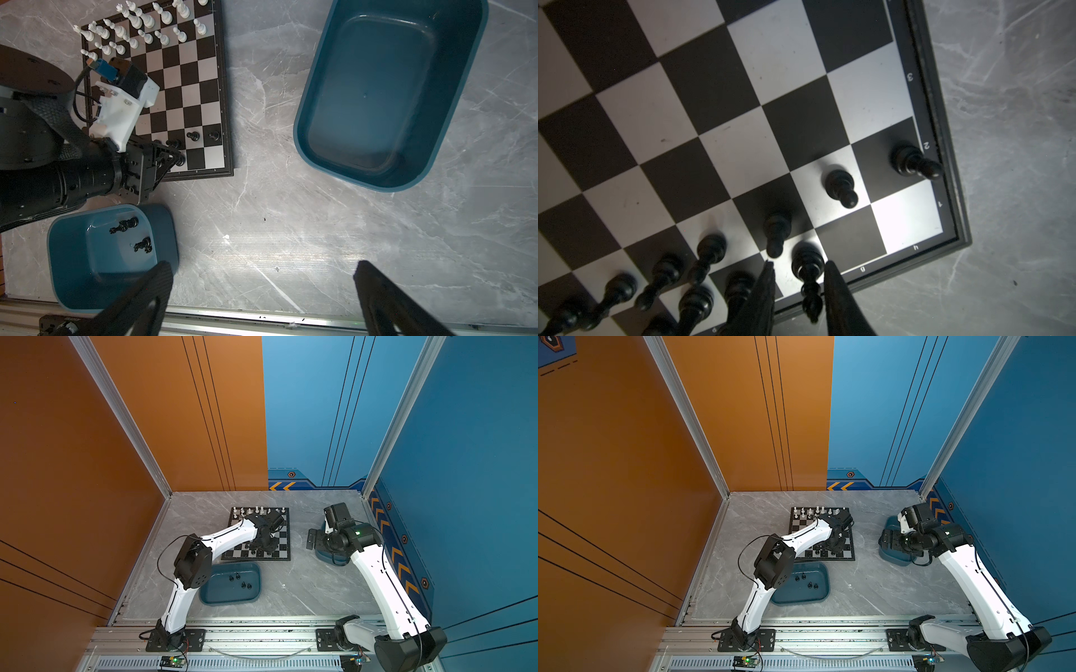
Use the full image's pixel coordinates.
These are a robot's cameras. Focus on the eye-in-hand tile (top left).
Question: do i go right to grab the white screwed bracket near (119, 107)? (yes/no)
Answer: no

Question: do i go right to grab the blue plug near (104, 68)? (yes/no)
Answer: no

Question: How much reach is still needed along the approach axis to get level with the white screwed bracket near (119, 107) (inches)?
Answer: 6.1 in in the pointing direction.

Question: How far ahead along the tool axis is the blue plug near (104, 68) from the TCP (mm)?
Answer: 151 mm forward.

